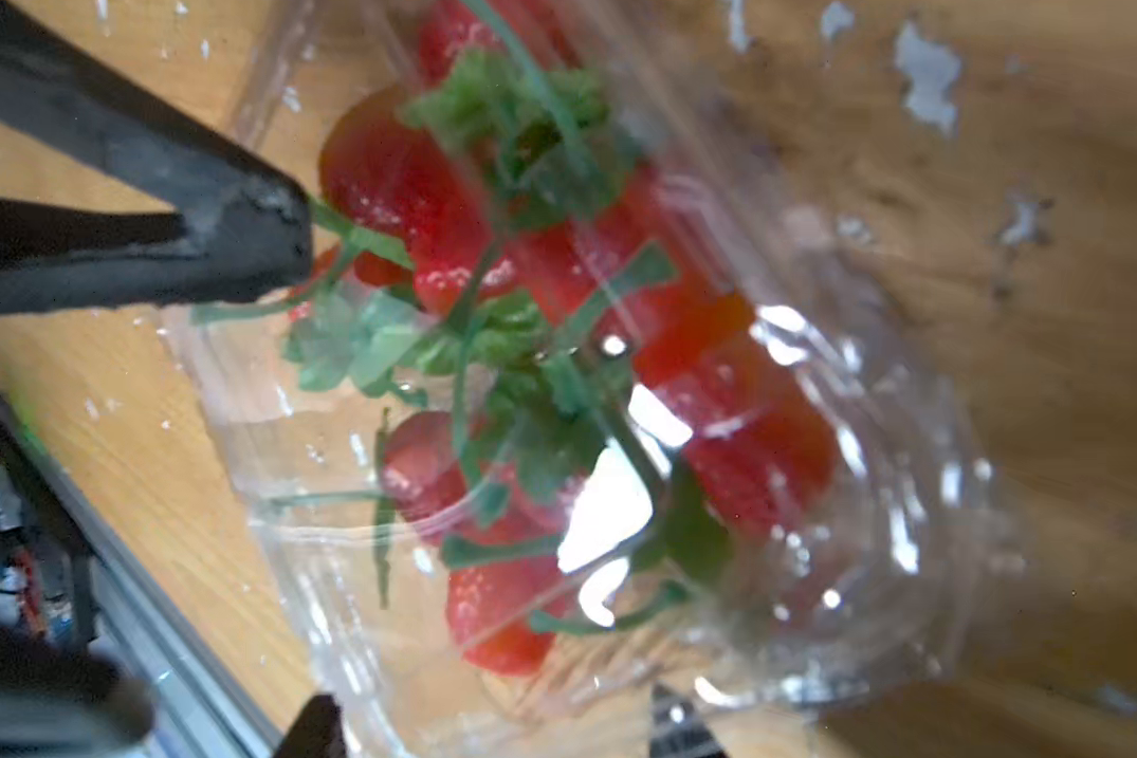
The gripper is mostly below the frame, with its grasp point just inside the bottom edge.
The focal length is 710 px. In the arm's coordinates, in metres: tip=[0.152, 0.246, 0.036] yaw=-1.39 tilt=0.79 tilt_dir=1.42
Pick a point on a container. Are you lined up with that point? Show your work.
Container: pixel (615, 478)
Going straight down, the gripper lands at: (610, 619)
Error right in the picture ≈ 0.010 m
Error up in the picture ≈ 0.032 m
Picture right, in the arm's axes = (cos(yaw), sin(yaw)) = (cos(-1.39), sin(-1.39)) = (0.180, -0.984)
Picture up, in the arm's axes = (-sin(yaw), cos(yaw)) = (0.984, 0.180)
Move = error right * picture right + error up * picture up = 0.010 * (0.180, -0.984) + 0.032 * (0.984, 0.180) = (0.033, -0.004) m
New position = tip + move = (0.152, 0.246) + (0.033, -0.004) = (0.185, 0.242) m
Distance to move = sqrt(0.033^2 + (-0.004)^2) = 0.033 m
Lined up (within 0.02 m)? 0.033 >= 0.02, so no
